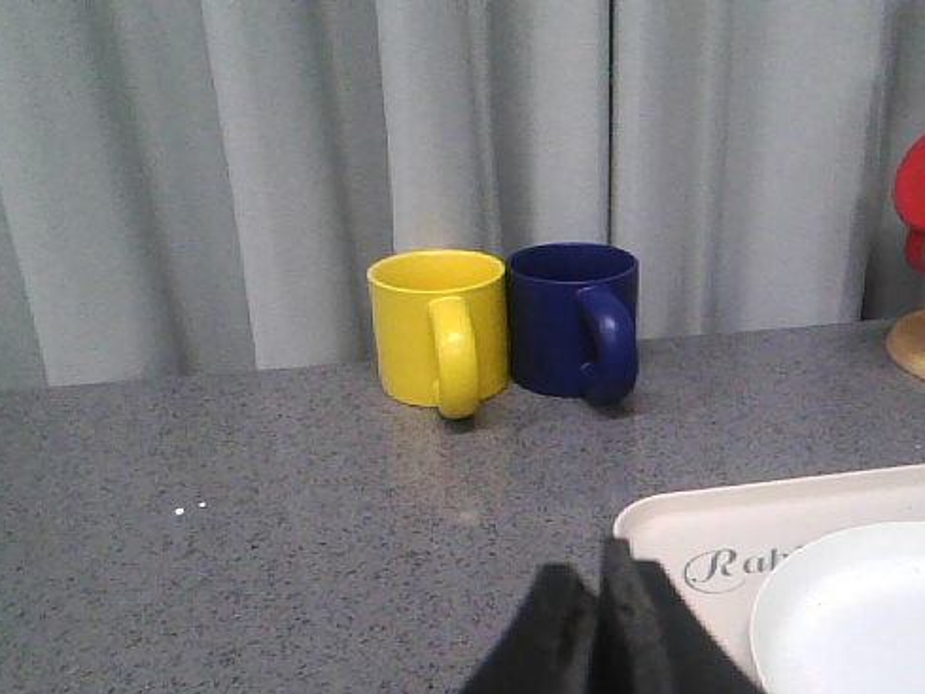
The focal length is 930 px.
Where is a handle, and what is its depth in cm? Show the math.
Location: (456, 386)
Endpoints: (450, 298), (460, 416)
Apparent size = √((460 - 450)² + (416 - 298)²) = 118 px
True size ≈ 7.2 cm
Depth = focal length · true size / apparent size = 930 · 7.2 / 118 = 56.7 cm
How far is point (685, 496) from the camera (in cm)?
48.1
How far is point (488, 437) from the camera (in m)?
0.57
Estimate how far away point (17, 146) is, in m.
0.56
